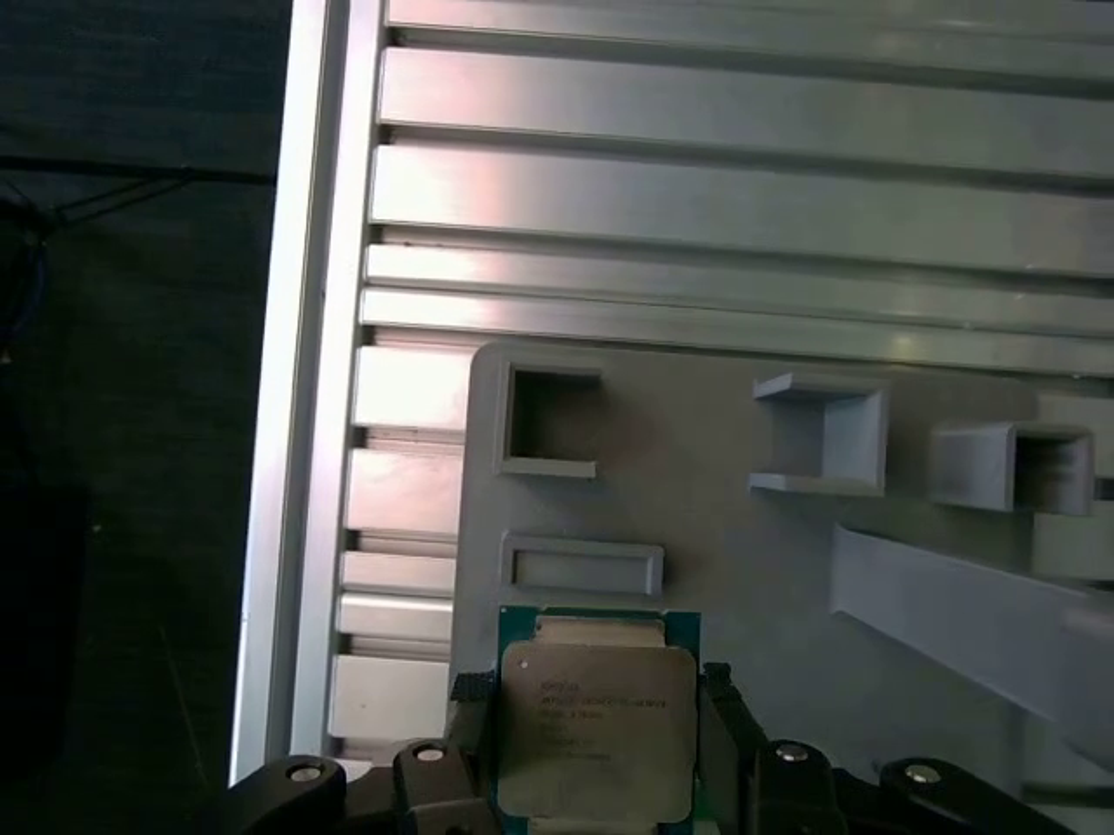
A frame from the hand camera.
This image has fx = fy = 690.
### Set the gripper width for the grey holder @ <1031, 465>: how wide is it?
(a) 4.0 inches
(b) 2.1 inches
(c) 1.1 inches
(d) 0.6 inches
c

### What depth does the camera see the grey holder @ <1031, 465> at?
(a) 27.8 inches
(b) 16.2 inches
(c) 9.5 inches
c

